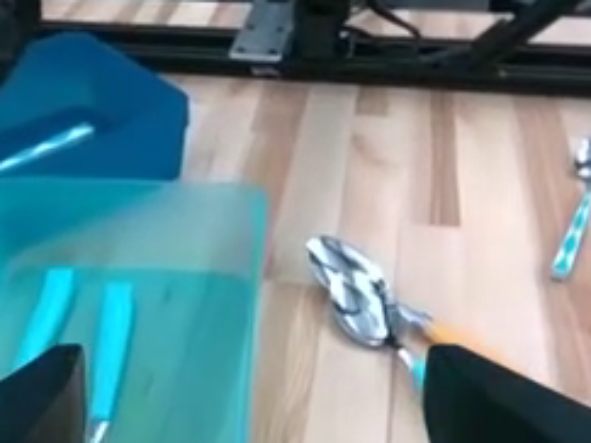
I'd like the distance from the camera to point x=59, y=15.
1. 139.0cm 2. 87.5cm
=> 2
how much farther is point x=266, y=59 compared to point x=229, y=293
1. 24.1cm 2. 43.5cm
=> 1
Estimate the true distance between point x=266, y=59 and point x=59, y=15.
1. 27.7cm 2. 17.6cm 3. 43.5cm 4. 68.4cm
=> 1
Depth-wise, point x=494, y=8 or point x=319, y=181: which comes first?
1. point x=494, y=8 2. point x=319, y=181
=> 2
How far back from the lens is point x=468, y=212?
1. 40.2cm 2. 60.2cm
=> 2
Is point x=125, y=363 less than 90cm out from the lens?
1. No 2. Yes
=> 2
